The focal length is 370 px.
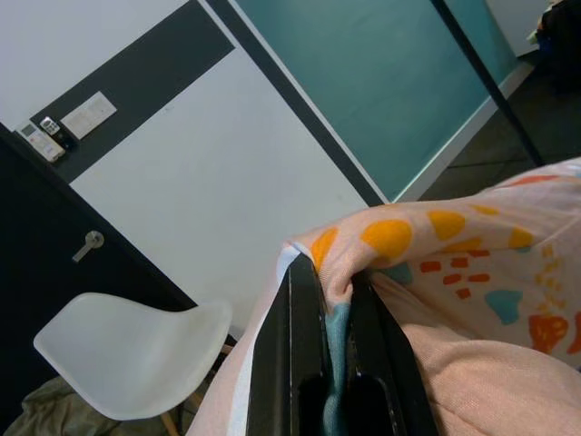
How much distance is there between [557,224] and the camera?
14.8 centimetres

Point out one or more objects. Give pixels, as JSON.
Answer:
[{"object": "white plastic chair", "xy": [126, 350]}]

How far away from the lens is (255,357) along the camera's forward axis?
72mm

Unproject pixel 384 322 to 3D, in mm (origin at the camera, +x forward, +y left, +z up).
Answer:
(79, -20, -23)

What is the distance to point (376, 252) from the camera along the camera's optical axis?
95 millimetres

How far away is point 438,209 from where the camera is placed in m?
0.117

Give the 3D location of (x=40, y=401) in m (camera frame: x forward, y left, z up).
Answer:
(1.133, 0.777, -0.577)

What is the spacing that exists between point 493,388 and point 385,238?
0.132ft

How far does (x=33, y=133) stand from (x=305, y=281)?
1.306 meters

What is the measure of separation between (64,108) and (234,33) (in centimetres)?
61.8

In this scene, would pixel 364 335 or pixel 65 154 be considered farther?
pixel 65 154

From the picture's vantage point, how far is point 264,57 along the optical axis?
1345 mm

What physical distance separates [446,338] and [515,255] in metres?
0.063

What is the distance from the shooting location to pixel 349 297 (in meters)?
0.083

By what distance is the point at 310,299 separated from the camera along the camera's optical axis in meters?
0.082

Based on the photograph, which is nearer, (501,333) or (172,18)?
(501,333)

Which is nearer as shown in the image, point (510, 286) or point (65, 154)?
point (510, 286)

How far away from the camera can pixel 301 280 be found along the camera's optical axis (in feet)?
0.288
